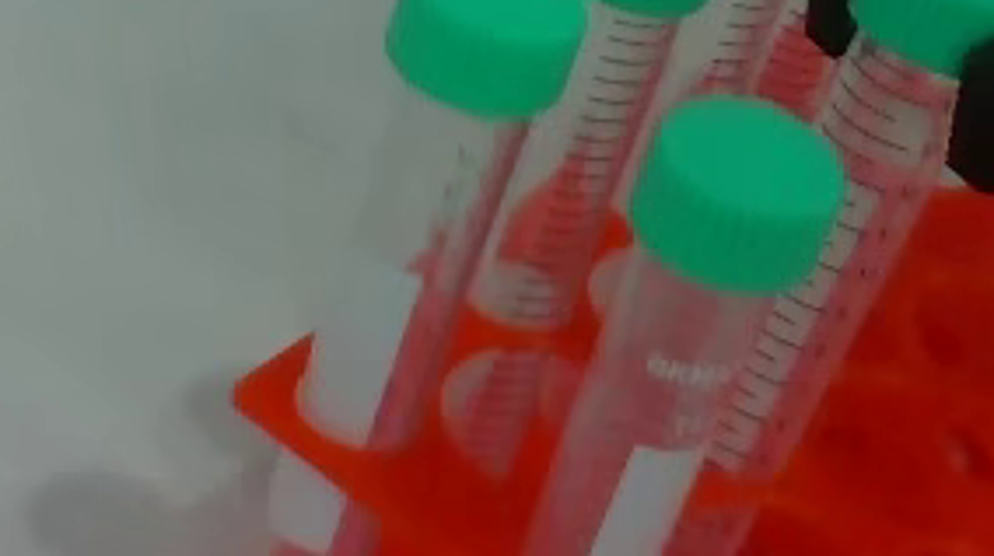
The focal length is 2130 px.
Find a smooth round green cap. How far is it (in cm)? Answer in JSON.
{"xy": [736, 194], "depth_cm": 20.9}
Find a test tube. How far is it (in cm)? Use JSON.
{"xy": [488, 26], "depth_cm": 22.2}
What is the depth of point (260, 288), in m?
0.36
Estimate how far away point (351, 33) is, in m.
0.43
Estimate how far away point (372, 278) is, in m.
0.25
